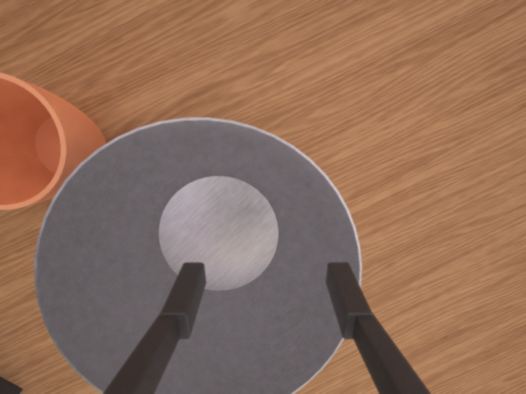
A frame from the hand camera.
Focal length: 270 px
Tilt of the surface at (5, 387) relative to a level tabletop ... 90 degrees
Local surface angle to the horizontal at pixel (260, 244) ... 0 degrees
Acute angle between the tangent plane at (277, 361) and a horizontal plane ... 78 degrees
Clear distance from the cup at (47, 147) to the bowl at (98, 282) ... 0.6 inches
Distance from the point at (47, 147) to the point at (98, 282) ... 4.8 inches
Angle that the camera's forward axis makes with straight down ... 10 degrees
